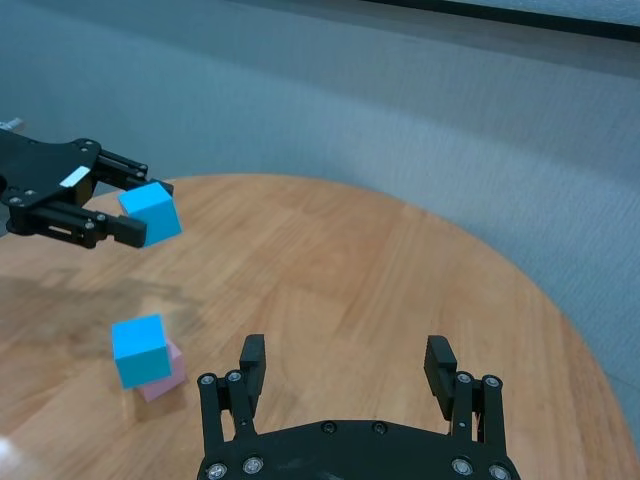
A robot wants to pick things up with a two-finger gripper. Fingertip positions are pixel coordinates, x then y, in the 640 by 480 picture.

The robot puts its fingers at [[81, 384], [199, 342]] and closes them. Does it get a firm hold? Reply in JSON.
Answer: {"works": true}

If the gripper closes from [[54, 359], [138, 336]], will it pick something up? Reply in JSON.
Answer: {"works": false, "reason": "slips"}

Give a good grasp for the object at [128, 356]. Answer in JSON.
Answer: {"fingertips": [[102, 377], [185, 354]]}

